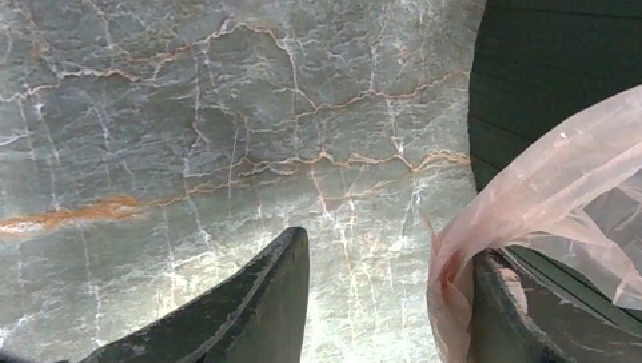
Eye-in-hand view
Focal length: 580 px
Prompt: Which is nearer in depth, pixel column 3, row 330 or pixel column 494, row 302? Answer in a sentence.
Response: Pixel column 494, row 302 is the nearer one.

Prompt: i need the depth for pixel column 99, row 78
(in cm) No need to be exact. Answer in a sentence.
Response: Pixel column 99, row 78 sits about 13 cm away.

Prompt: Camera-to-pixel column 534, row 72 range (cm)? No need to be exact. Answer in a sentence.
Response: It's about 16 cm away.

